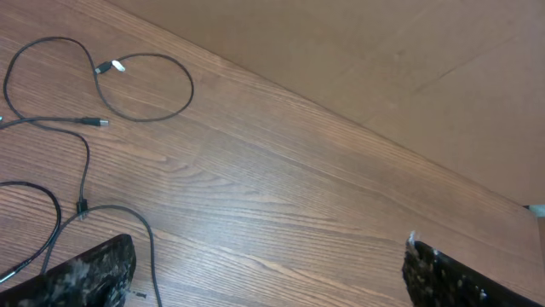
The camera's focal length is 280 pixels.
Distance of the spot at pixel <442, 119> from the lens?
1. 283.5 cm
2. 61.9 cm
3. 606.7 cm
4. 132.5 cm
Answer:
2
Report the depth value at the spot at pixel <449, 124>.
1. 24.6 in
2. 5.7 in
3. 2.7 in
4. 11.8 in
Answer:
1
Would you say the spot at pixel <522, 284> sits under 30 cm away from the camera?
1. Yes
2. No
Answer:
2
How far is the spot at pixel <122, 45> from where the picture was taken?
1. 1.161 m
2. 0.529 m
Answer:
2
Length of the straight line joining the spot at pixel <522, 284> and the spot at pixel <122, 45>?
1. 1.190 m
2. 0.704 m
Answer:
1
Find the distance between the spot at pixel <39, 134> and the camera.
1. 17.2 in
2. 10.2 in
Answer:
1
